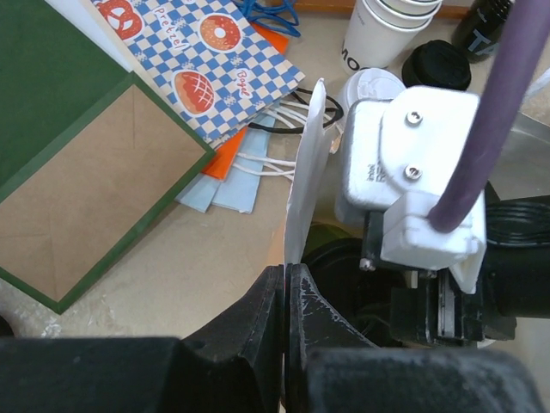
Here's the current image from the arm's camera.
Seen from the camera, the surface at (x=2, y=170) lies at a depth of 36.0 cm.
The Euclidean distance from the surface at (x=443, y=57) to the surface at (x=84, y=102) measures 43.0 cm.
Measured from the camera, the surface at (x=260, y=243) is 40.1 cm away.
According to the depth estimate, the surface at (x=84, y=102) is 37.5 cm from the camera.
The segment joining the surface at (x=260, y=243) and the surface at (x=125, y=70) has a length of 22.2 cm.
